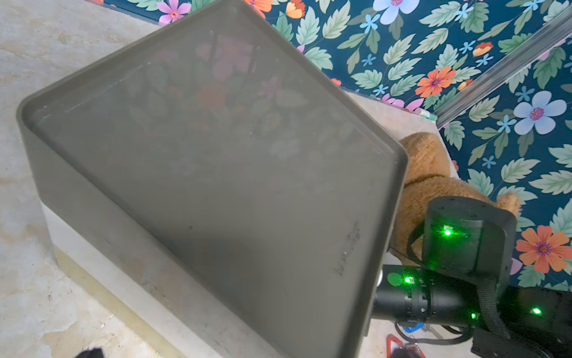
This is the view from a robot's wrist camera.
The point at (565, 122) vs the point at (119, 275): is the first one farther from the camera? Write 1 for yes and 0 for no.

1

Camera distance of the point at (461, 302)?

305 mm

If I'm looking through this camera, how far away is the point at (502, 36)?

725 mm

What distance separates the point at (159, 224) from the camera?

141 mm

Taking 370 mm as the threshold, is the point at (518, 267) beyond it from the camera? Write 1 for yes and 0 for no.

1

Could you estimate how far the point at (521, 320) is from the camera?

276 mm

